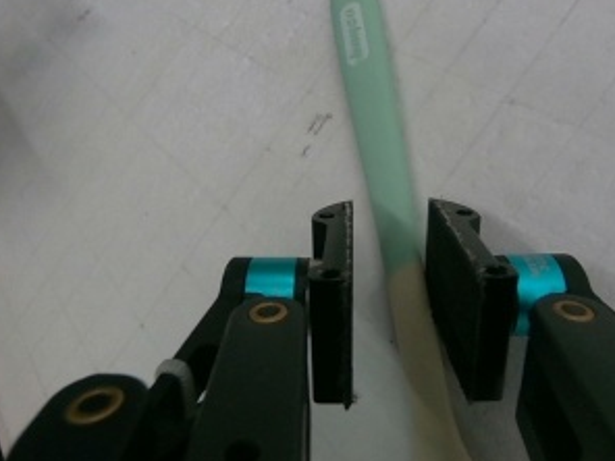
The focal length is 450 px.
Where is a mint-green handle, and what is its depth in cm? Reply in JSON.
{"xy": [358, 21], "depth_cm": 14.4}
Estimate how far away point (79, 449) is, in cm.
4.8
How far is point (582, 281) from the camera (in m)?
0.070
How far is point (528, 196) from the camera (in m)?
0.103
